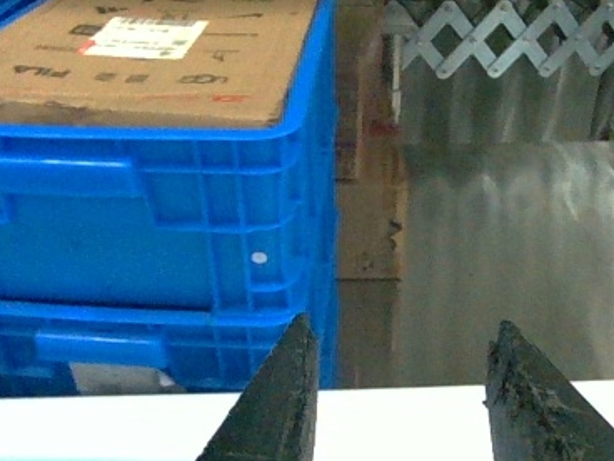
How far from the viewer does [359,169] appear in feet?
2.909

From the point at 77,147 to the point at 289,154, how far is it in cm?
13.7

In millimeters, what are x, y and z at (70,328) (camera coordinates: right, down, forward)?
(-181, 74, 526)

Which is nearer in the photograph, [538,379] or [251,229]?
[538,379]

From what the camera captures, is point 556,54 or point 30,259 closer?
point 30,259

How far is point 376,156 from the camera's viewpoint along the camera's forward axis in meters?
0.915

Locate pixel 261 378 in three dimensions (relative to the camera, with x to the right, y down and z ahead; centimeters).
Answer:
(-0.6, 1.9, 8.6)

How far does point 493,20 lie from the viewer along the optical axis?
1.177 meters

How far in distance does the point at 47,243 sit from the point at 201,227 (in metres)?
0.116

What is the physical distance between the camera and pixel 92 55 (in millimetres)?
575

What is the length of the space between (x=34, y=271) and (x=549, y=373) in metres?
0.481

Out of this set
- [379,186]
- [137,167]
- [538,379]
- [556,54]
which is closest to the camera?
[538,379]

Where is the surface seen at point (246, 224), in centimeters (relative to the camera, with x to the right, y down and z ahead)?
(-4.2, -0.4, 46.1)

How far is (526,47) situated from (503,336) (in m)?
1.243

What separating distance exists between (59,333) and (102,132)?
0.576 feet

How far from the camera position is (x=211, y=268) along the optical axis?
48.1cm

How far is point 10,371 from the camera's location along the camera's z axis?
0.562 metres

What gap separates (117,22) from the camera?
646 mm

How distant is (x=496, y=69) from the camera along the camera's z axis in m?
1.248

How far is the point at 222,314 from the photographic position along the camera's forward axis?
19.87 inches

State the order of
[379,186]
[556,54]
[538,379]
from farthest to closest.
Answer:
[556,54], [379,186], [538,379]

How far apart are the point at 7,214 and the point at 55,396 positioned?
0.184 m

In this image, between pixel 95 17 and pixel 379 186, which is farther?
pixel 379 186
